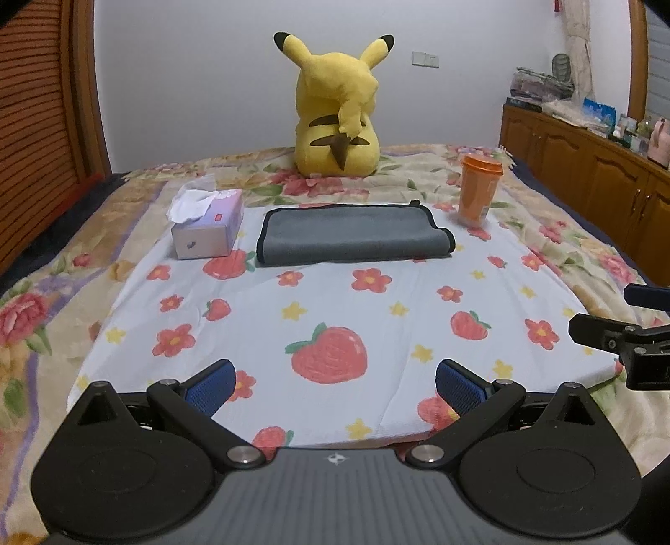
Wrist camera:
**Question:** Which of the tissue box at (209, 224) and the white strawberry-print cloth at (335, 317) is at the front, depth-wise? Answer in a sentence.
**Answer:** The white strawberry-print cloth is closest.

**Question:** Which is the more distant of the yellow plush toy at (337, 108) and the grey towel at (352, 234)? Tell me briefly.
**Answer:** The yellow plush toy.

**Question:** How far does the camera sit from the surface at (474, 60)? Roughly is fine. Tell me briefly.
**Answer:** Estimated at 140 centimetres.

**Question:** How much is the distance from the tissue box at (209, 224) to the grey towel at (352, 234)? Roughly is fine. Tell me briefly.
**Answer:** approx 22 centimetres

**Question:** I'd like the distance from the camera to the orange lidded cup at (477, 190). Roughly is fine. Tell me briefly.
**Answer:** Somewhere near 51 centimetres.

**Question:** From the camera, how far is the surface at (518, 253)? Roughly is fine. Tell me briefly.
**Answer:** Looks like 49 centimetres.

